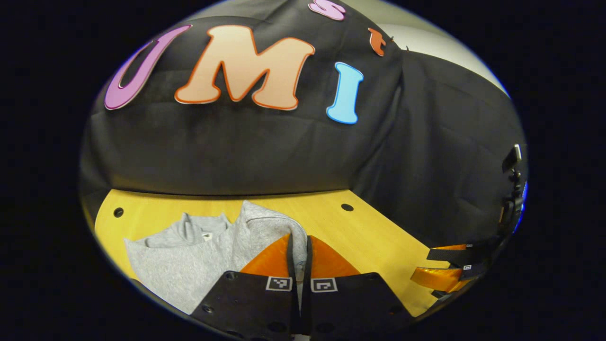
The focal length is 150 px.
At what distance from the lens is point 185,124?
0.878 feet

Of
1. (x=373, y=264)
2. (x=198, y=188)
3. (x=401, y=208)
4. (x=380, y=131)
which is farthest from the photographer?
(x=401, y=208)

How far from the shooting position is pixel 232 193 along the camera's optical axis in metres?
0.415

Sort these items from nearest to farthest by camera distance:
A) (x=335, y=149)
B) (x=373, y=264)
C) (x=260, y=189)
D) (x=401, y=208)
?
1. (x=373, y=264)
2. (x=260, y=189)
3. (x=335, y=149)
4. (x=401, y=208)

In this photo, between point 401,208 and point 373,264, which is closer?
point 373,264

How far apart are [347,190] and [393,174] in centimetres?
35.2

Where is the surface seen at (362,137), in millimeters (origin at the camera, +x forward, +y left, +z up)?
(565, -242, 172)

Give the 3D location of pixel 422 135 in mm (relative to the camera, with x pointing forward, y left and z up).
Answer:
(638, -677, 253)

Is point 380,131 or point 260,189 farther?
point 380,131

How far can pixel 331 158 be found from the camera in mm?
533

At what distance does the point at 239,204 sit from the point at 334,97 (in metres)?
0.481

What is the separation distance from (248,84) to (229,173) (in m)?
0.272

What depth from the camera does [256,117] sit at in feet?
1.153

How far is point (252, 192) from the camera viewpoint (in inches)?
17.56

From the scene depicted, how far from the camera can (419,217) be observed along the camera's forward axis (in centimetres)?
68.0

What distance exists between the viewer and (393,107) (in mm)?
631

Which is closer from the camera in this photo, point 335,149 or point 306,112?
point 306,112

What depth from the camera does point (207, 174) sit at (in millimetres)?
356

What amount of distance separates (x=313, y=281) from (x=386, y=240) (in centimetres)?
45.0

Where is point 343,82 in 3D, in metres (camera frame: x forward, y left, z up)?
(0.413, -0.138, 0.355)

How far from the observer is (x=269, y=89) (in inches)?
12.83

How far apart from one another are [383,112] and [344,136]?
289mm

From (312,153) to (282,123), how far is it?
0.151m
